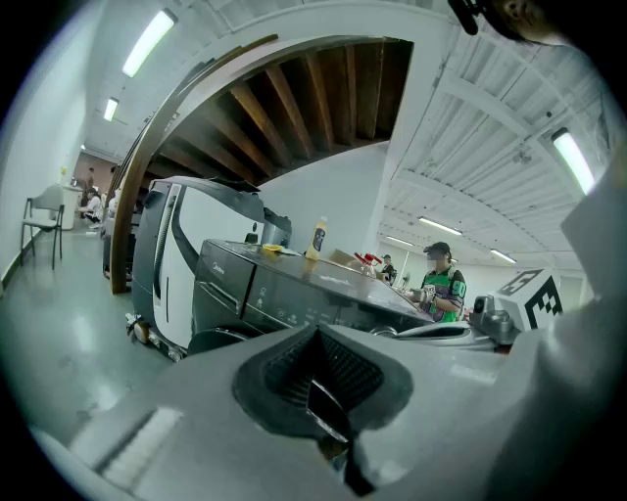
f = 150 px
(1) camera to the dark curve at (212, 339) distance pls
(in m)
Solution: 0.261 meters
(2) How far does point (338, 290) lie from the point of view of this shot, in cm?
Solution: 27.4 centimeters
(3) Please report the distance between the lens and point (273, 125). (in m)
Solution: 1.074 meters
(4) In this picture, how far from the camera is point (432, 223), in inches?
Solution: 114.4 inches
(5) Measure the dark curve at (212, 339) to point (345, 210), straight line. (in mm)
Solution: 1512 millimeters
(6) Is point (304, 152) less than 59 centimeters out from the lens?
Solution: No
